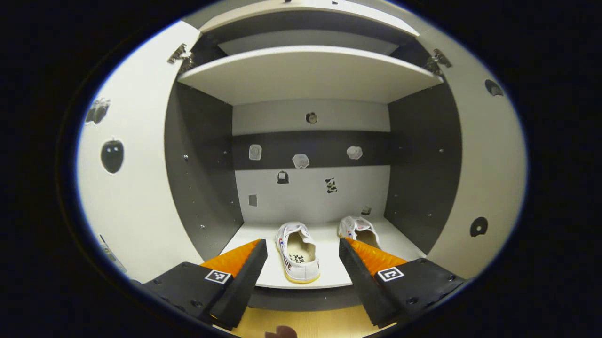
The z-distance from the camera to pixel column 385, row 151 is 16.0 in.
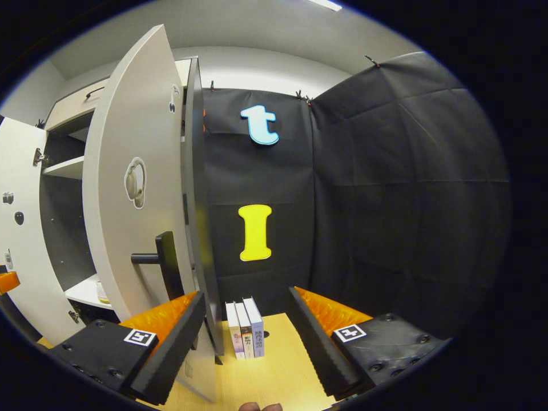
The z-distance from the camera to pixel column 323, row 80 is 47.4 in.
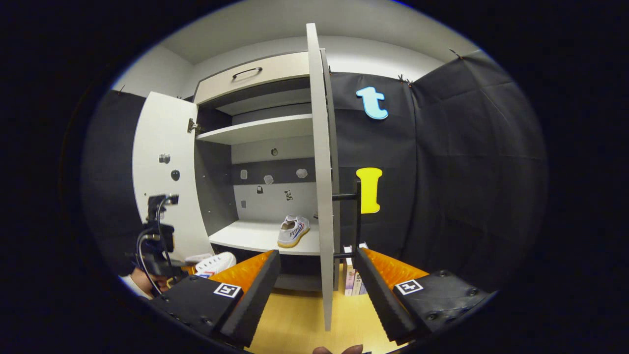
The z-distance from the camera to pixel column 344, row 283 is 22.6 in.
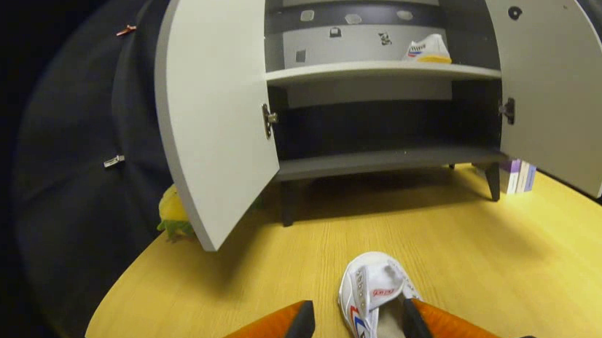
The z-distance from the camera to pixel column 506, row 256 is 9.0 in.
